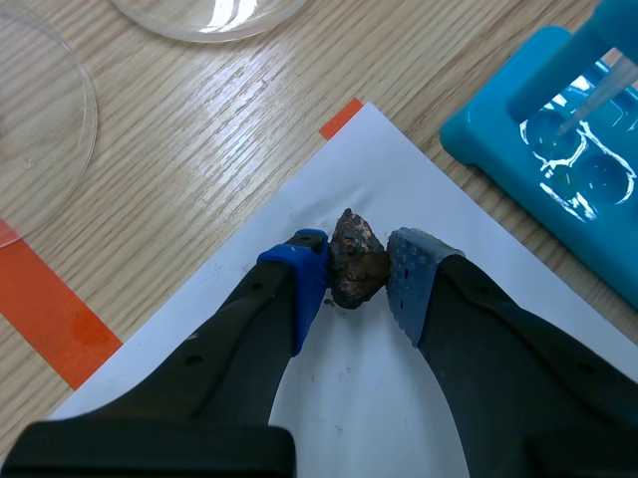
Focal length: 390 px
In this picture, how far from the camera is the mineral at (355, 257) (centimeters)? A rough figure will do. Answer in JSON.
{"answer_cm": 13}
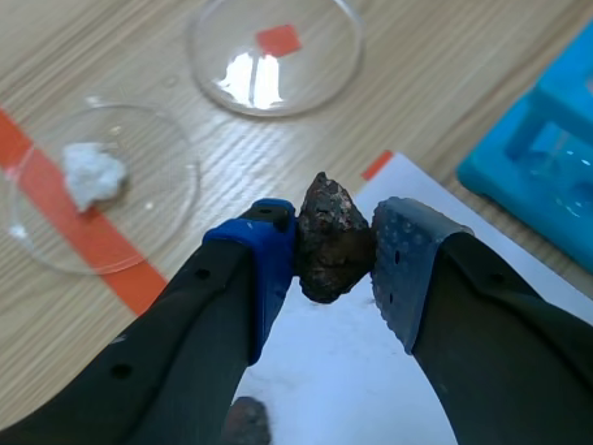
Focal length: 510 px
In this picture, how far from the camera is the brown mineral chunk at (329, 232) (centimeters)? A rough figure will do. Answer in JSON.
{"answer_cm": 13}
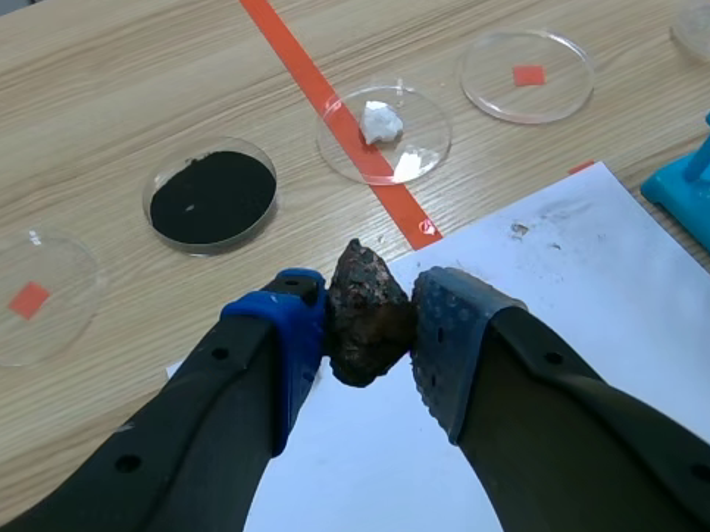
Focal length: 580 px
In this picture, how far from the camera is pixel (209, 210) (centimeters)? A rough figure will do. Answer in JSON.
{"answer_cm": 37}
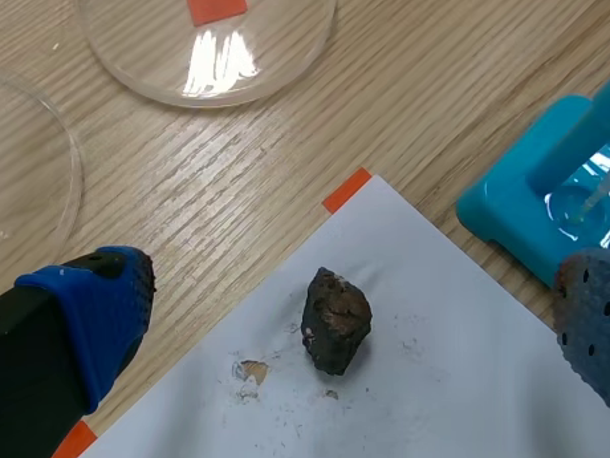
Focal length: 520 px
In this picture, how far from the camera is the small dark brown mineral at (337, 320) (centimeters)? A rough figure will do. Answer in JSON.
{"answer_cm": 14}
